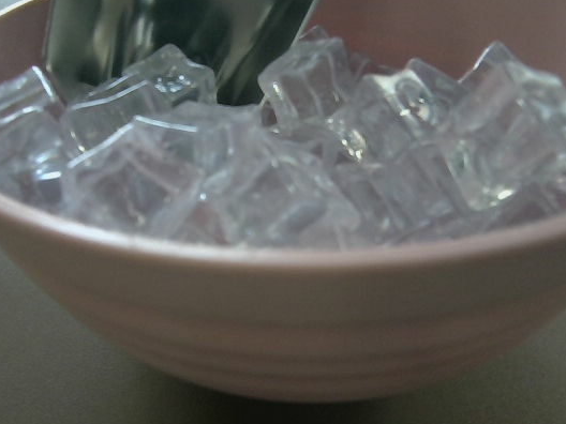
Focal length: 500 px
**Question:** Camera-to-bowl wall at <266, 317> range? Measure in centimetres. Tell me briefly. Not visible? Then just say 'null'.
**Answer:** Close to 8.4 cm.

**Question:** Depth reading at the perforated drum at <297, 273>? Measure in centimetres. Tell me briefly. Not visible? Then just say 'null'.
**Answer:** null

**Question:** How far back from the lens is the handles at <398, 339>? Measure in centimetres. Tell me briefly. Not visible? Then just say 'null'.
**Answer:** null

